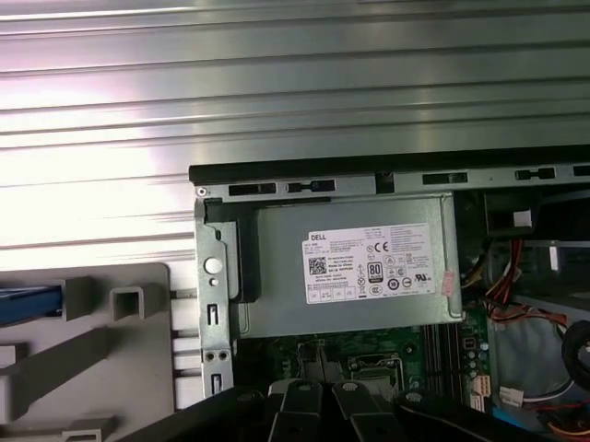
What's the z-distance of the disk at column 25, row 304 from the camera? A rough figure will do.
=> 28cm
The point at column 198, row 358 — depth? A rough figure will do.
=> 37cm
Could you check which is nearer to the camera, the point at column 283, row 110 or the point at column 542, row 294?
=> the point at column 542, row 294
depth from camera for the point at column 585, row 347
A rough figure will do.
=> 32cm
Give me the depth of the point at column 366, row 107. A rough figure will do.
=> 38cm
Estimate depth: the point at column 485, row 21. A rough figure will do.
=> 39cm
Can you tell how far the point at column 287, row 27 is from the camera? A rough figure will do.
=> 38cm
